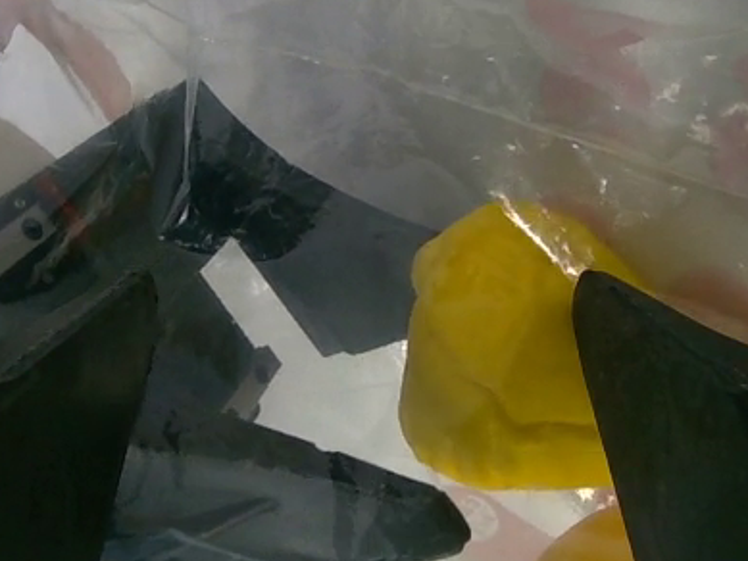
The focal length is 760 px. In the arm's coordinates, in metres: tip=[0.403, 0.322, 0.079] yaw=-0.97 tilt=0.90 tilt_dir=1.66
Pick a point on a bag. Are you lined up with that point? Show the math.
Bag: pixel (283, 131)
Spot straight below the gripper: (561, 176)
Error right in the picture ≈ -0.113 m
Error up in the picture ≈ -0.021 m (measured in the arm's xy plane; from this camera angle, the point appears above the landing spot)
Picture right, in the arm's axes = (cos(yaw), sin(yaw)) = (cos(-0.97), sin(-0.97)) = (0.565, -0.825)
Picture up, in the arm's axes = (-sin(yaw), cos(yaw)) = (0.825, 0.565)
Move = error right × picture right + error up × picture up = -0.113 × (0.565, -0.825) + (-0.021) × (0.825, 0.565) = (-0.081, 0.081) m
Target = tip + move = (0.403, 0.322) + (-0.081, 0.081) = (0.322, 0.403) m
Distance to move = √((-0.081)² + 0.081²) = 0.115 m
Lined up (within 0.02 m)? 0.115 ≥ 0.02, so no
